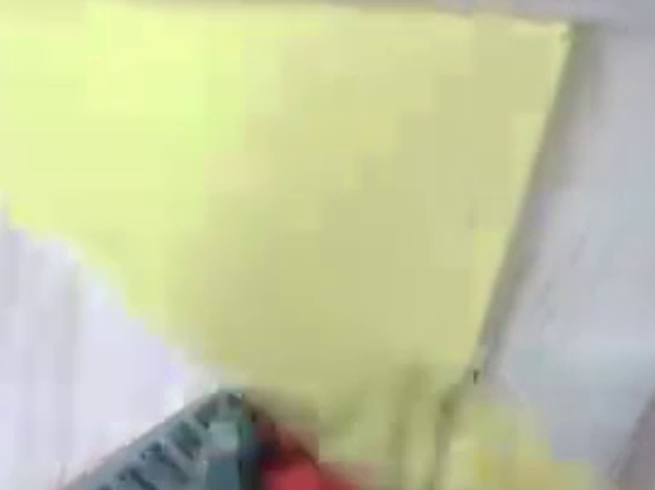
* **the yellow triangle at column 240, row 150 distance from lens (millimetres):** 121
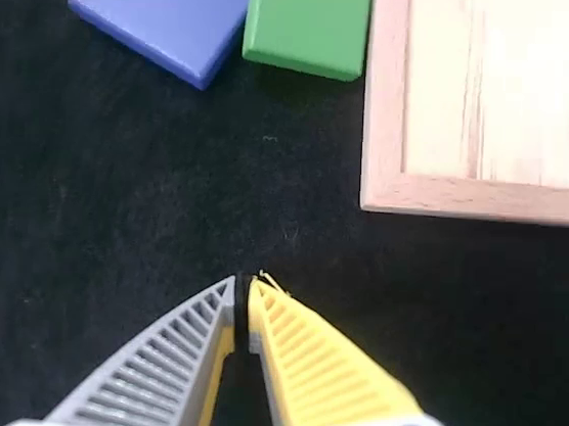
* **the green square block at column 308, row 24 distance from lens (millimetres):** 136
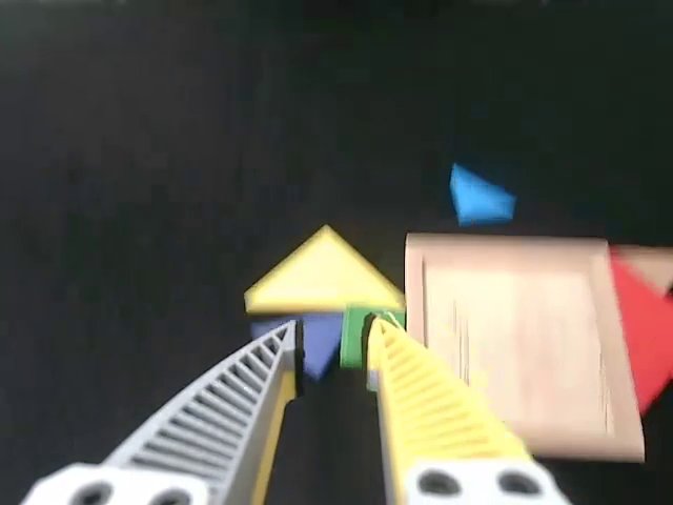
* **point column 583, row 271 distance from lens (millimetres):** 273
